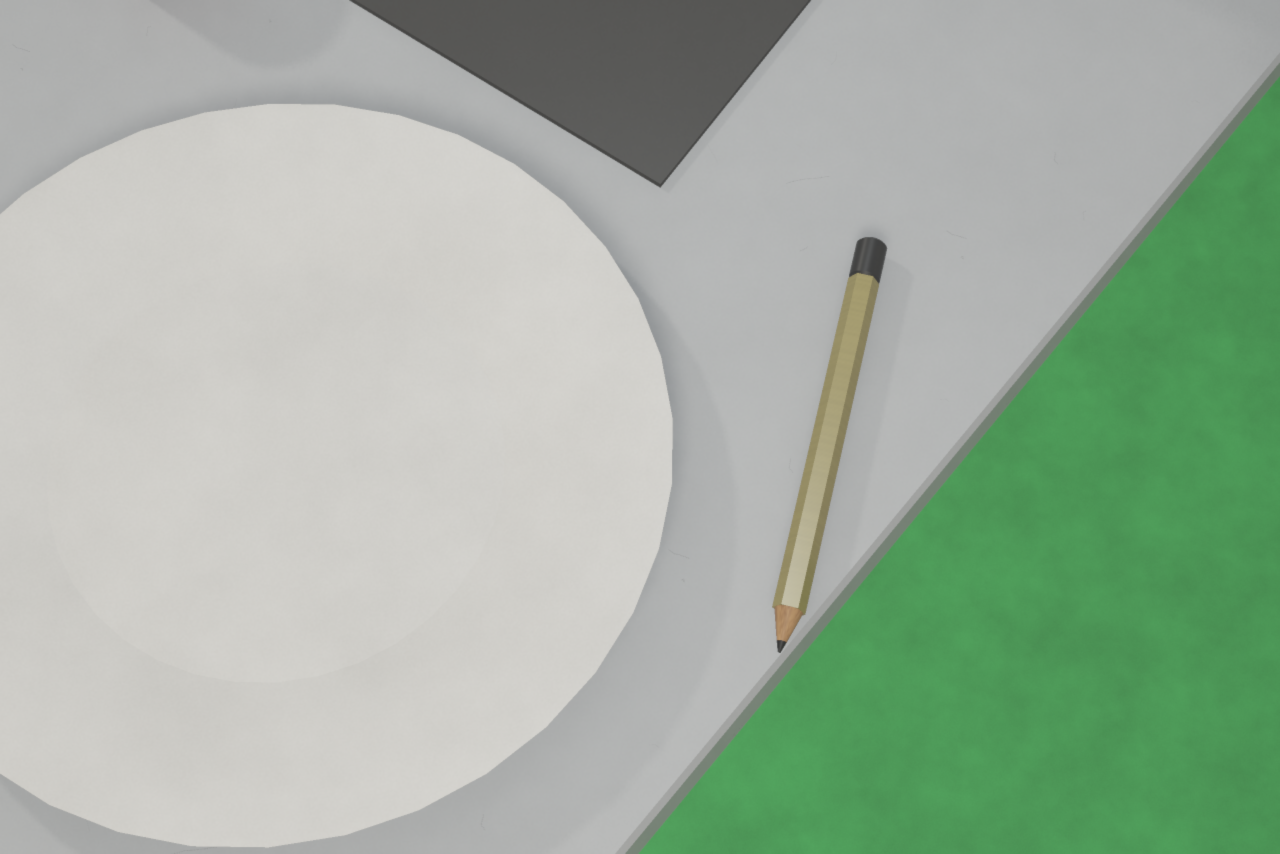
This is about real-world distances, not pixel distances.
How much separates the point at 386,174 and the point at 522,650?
0.176 metres

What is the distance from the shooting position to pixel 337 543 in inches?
24.91

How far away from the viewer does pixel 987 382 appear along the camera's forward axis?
2.171ft

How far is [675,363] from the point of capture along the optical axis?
664 millimetres

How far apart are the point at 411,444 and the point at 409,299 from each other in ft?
0.174

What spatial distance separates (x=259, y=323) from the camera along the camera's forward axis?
26.17 inches

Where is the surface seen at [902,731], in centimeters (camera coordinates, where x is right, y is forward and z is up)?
(20.3, 154.8, -23.6)

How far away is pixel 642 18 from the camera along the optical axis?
0.718 m

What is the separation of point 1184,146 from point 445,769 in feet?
1.105

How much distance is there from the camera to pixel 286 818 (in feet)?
1.914

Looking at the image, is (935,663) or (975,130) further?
(935,663)

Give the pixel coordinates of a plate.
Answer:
[308, 472]

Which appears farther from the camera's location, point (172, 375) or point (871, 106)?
point (871, 106)

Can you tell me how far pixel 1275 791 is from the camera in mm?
1530

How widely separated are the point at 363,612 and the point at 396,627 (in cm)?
1.2

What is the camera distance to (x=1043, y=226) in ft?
2.251

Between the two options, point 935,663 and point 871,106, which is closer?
point 871,106

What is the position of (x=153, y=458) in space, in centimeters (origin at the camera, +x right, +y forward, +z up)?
(-15.7, 64.5, -1.0)
